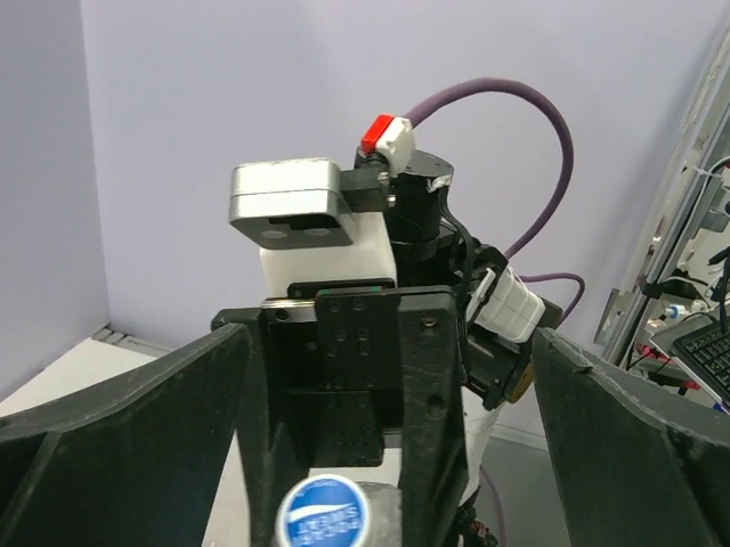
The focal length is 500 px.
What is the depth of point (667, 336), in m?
0.69
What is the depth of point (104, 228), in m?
0.99
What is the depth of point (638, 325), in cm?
85.1
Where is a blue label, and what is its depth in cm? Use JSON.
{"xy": [323, 519], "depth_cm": 15.2}
